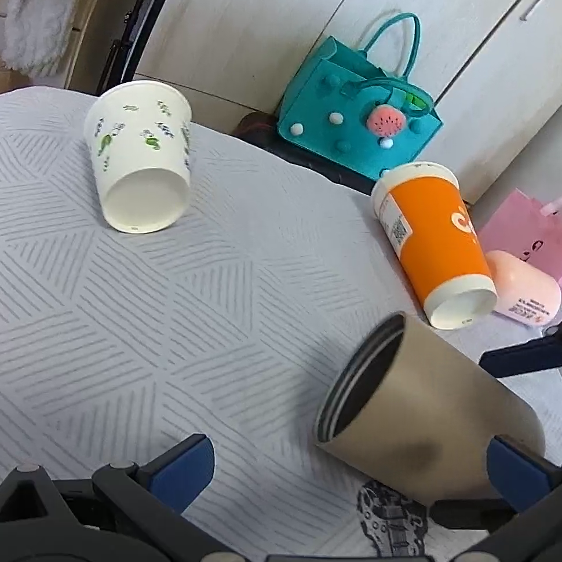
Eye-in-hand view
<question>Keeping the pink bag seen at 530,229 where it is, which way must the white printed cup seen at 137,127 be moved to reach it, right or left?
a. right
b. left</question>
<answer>a. right</answer>
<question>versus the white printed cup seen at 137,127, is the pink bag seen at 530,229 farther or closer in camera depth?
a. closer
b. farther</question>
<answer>b. farther</answer>
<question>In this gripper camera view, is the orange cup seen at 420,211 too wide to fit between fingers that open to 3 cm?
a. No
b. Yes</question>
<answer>b. Yes</answer>
